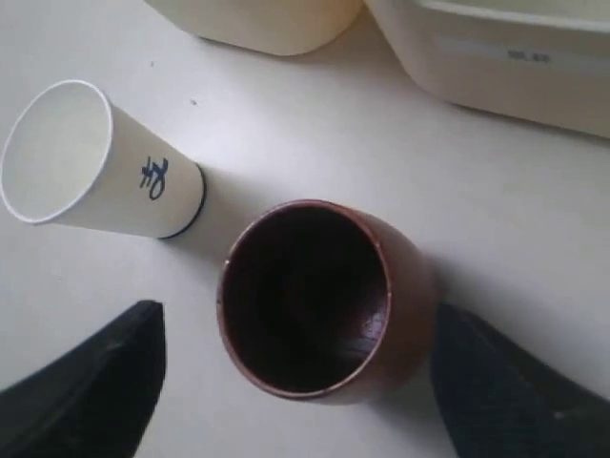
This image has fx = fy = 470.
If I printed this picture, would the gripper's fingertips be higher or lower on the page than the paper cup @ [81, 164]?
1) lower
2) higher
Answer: 1
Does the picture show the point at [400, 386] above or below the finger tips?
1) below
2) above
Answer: 1
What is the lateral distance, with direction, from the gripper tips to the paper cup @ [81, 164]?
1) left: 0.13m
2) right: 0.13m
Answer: 1
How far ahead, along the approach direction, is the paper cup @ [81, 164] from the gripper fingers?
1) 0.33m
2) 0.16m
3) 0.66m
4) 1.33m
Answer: 2
